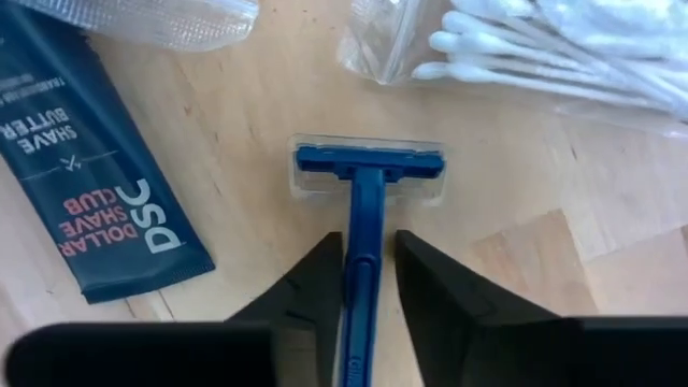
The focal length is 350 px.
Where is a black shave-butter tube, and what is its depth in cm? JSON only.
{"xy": [108, 171], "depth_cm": 9.6}
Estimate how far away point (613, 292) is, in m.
0.107
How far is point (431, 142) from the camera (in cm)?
10.1
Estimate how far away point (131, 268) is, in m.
0.106
